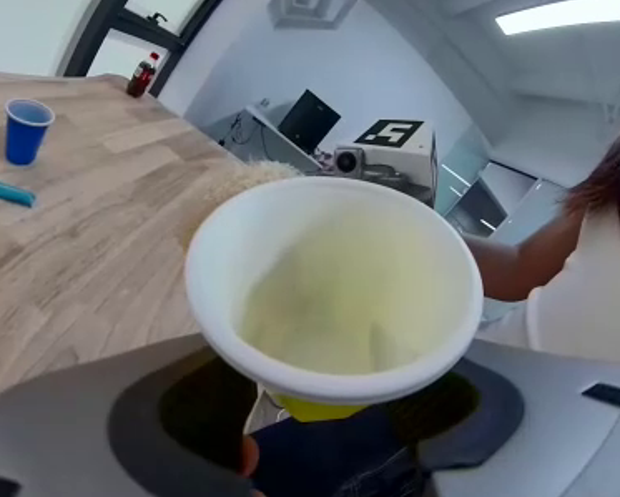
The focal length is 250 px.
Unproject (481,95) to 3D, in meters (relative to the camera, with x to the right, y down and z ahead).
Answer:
(2.366, -2.001, 2.611)

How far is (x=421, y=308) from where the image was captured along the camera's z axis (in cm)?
7.2

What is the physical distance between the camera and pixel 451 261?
63 millimetres

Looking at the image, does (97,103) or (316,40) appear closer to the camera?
(97,103)

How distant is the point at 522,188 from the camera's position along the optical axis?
8.557 feet

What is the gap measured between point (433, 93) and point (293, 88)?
177.2 cm

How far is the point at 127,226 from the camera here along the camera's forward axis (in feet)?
1.090

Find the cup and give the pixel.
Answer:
(334,293)

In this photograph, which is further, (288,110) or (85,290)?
(288,110)

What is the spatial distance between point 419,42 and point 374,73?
73.5 centimetres

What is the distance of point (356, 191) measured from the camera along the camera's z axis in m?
0.081

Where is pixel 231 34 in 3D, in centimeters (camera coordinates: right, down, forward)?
(-59.0, -154.1, 138.2)

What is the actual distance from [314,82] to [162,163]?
257.0 centimetres

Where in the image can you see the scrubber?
(255, 173)

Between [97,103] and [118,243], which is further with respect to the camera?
[97,103]

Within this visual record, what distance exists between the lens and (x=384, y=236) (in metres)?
0.081

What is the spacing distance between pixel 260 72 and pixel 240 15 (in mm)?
1023

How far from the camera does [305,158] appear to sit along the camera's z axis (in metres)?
2.345

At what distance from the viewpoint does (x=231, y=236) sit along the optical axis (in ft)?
0.238
